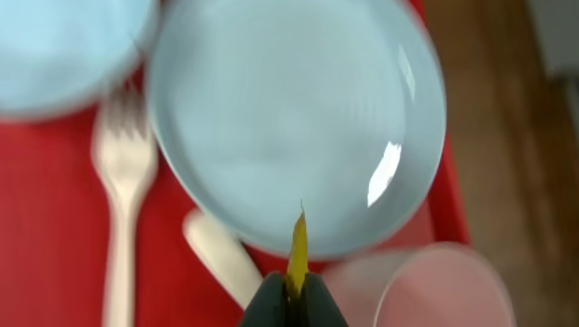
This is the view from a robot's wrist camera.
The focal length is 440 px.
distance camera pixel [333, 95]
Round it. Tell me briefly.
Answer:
Approximately 0.27 m.
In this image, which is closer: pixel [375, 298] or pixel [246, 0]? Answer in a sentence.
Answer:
Pixel [375, 298] is in front.
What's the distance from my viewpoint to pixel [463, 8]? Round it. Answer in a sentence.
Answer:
The camera is 0.33 m from pixel [463, 8].
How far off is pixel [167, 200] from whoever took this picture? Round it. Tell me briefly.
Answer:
0.23 m or so.
